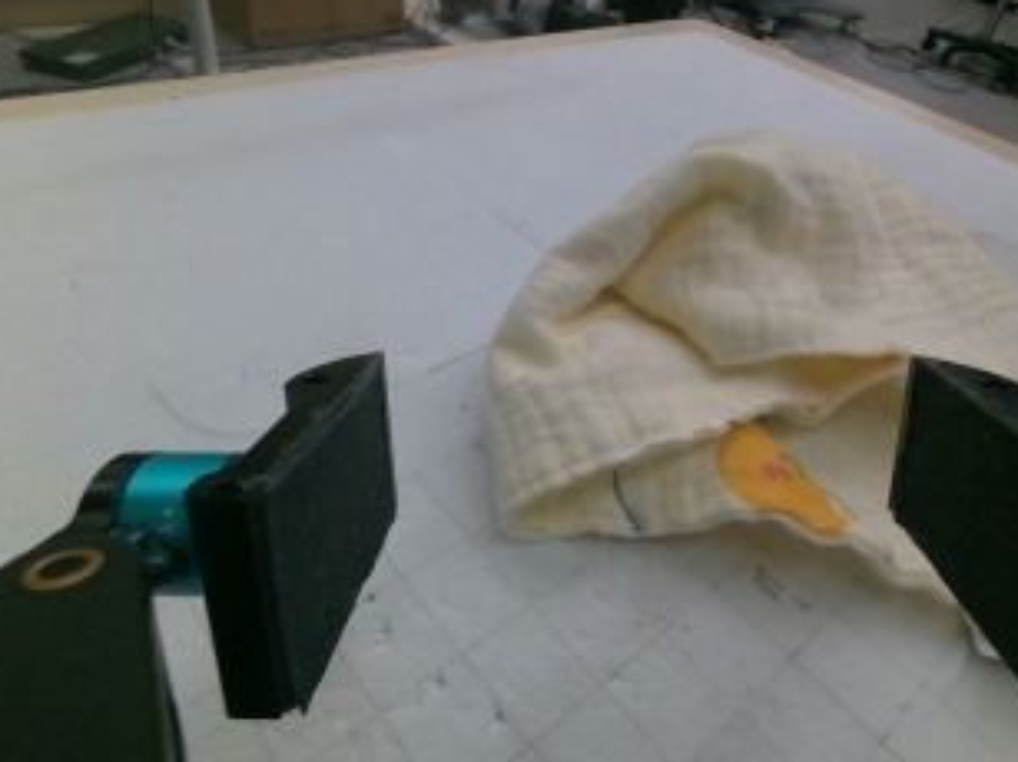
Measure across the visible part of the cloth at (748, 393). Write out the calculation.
True size ~ 13.1 cm
Opposite edges: (585, 230), (930, 575)
Size in the image = sqrt((930 - 585)**2 + (575 - 230)**2) = 488 px
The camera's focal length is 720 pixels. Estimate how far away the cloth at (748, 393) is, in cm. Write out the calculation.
Depth = focal length * true size / size in the image = 720 * 13.1 / 488 = 19.3 cm
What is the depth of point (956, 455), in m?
0.086
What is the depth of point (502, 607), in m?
0.167
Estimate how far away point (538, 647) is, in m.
0.161
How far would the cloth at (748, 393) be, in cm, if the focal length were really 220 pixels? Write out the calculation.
Depth = focal length * true size / size in the image = 220 * 13.1 / 488 = 5.9 cm
